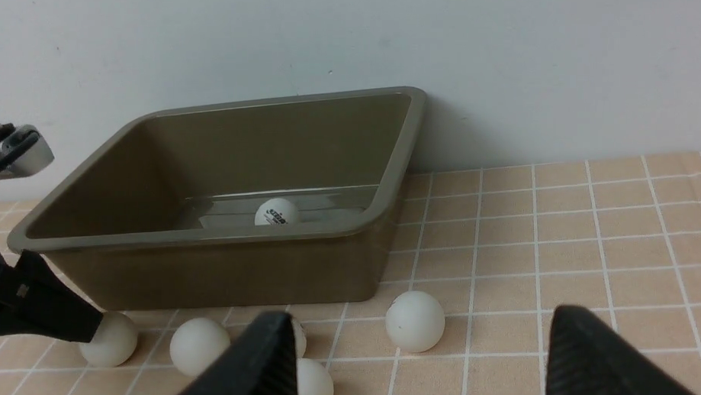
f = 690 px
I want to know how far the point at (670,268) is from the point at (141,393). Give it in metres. approx 0.383 metres
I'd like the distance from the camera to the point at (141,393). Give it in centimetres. I'd say 50.2 centimetres.
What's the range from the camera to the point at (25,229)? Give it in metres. The point at (25,229) sits about 0.554 metres away.
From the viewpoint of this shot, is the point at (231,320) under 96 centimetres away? yes
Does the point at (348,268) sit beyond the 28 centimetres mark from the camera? yes
